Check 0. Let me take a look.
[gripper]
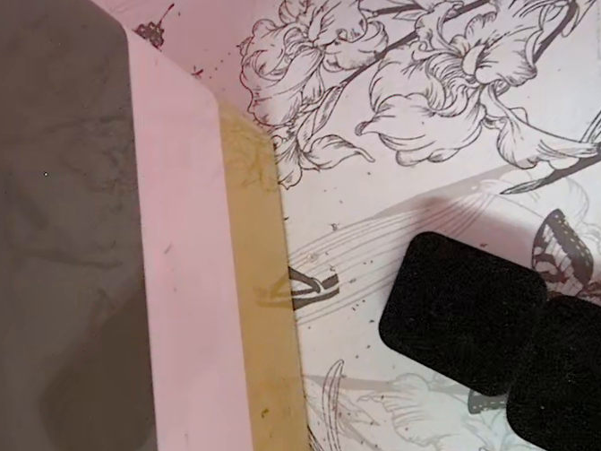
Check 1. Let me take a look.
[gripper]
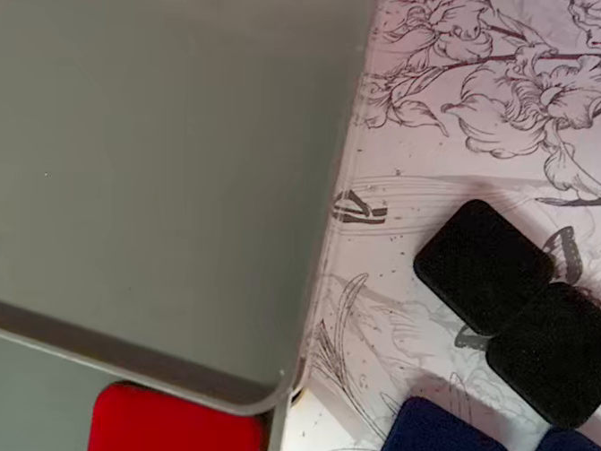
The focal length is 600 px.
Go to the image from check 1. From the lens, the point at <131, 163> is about 17.9 cm away.
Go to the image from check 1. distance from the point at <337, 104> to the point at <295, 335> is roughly 6.3 cm
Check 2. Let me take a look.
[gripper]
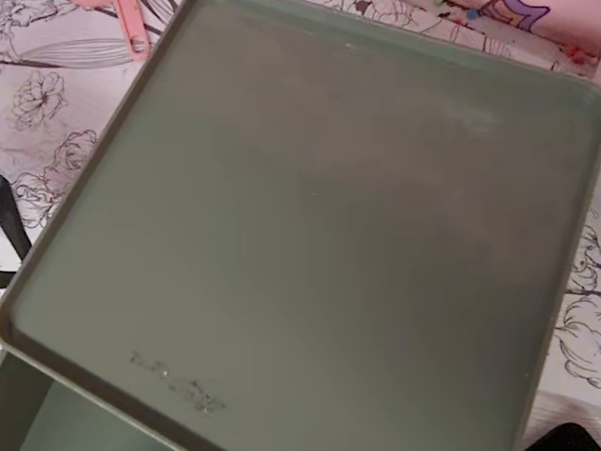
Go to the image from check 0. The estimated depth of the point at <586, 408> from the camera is 25.8 cm.
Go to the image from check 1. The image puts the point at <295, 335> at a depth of 16.2 cm.
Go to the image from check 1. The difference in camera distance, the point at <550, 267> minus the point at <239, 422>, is 16.4 cm.
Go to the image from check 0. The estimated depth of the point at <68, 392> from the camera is 14.1 cm.
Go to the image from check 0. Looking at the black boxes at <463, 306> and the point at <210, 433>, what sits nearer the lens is the point at <210, 433>.
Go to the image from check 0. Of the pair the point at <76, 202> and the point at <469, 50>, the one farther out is the point at <469, 50>.
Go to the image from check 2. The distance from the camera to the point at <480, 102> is 28.1 cm.
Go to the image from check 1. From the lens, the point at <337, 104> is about 18.0 cm away.
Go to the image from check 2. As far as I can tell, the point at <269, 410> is 23.1 cm from the camera.
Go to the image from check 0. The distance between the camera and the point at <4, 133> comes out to 13.4 cm.
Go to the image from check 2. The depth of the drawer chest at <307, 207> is 26.4 cm.
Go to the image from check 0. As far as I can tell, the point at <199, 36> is 35.9 cm from the camera.
